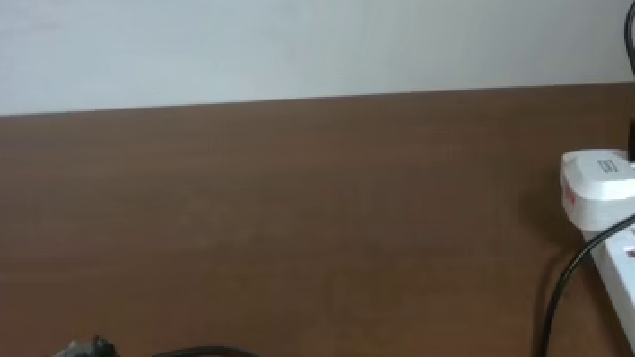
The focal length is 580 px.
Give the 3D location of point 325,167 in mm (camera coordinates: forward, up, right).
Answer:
(500, 9, 8)

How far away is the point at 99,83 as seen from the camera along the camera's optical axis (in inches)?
25.75

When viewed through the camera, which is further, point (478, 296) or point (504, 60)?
point (504, 60)

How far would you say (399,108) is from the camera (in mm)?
588

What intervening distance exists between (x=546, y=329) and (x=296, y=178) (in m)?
0.245

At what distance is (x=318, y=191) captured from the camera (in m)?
0.470

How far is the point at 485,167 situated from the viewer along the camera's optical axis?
0.467 metres

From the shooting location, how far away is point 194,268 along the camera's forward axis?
0.407 metres

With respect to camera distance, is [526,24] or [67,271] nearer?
[67,271]

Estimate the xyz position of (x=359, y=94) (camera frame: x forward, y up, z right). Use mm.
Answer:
(628, 91, 47)

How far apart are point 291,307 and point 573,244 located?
0.188m

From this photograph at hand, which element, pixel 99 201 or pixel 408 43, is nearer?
pixel 99 201

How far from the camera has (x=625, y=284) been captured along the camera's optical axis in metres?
0.298

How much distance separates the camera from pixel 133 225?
1.520 feet

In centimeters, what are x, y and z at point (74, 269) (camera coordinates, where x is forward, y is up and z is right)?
(42.4, -6.2, -16.2)

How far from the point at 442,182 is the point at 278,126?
0.625 feet

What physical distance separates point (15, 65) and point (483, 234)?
52.3cm

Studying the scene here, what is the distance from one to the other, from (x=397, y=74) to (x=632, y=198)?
33.0 cm

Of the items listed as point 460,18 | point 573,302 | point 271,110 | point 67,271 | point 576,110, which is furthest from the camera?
point 271,110

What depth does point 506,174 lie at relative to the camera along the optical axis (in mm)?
455

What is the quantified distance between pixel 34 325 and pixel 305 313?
16.4 centimetres

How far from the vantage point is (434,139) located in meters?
0.521

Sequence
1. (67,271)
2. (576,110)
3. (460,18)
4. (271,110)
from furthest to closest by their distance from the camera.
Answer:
(271,110), (460,18), (576,110), (67,271)
